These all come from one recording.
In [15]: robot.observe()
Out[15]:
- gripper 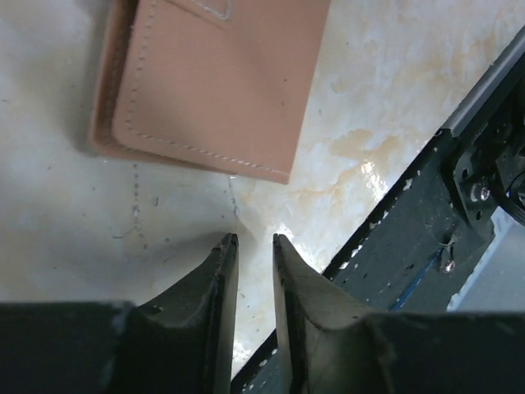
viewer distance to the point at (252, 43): 120 mm
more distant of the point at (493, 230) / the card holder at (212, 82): the point at (493, 230)
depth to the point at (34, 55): 101 mm
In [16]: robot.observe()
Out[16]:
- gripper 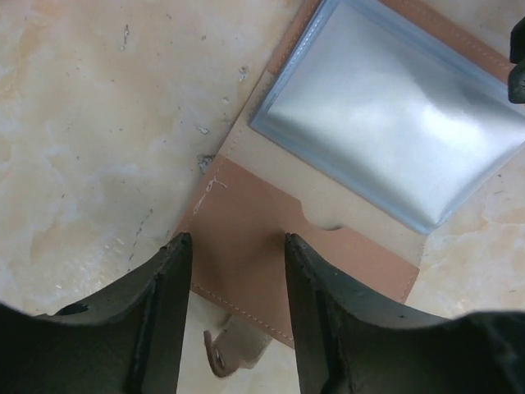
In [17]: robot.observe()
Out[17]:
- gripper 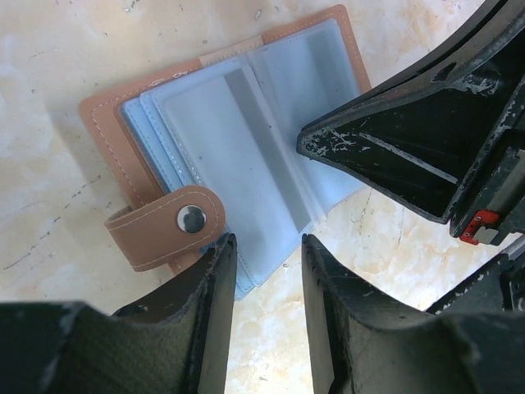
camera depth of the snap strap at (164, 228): 135 mm
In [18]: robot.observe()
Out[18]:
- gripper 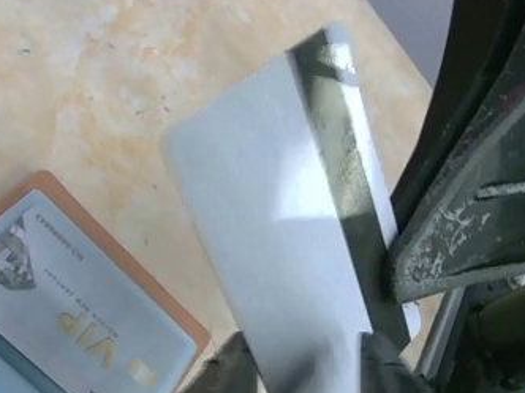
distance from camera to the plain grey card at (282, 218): 137 mm
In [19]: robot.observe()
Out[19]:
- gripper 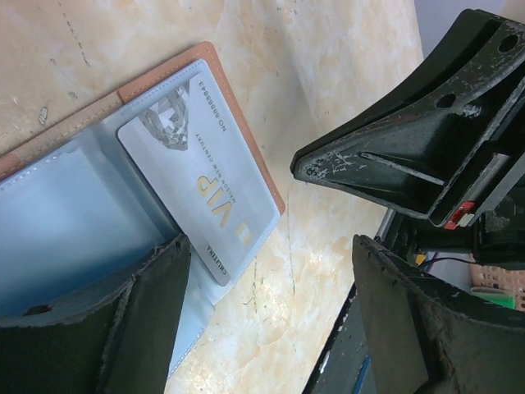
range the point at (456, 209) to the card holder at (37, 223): 187 mm
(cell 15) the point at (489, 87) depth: 238 mm
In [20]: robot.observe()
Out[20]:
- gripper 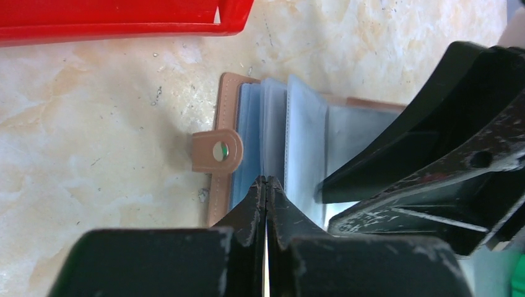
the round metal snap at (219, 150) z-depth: 149 mm
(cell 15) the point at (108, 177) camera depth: 120 mm
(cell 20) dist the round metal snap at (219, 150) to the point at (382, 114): 154 mm
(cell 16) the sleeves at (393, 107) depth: 149 mm
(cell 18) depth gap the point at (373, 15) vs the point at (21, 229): 378 mm
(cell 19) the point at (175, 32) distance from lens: 162 mm
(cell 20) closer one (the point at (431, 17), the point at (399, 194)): the point at (399, 194)
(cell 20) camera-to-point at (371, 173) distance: 166 mm
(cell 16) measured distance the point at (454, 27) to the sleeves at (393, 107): 57 mm
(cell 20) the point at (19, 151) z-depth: 115 mm
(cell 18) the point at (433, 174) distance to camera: 173 mm
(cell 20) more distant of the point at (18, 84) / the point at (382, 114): the point at (382, 114)
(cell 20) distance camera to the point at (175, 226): 158 mm
